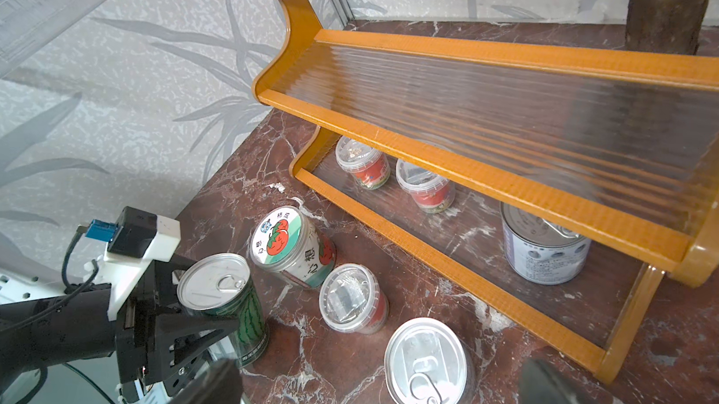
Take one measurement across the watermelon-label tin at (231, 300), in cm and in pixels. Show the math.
Real span ~ 12.8 cm
Opposite edges: (194, 264), (268, 336)
Span in pixels = sqrt((268 - 194)**2 + (336 - 264)**2) = 103 px
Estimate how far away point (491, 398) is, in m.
0.282
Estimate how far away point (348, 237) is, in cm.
44.5
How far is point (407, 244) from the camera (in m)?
0.372
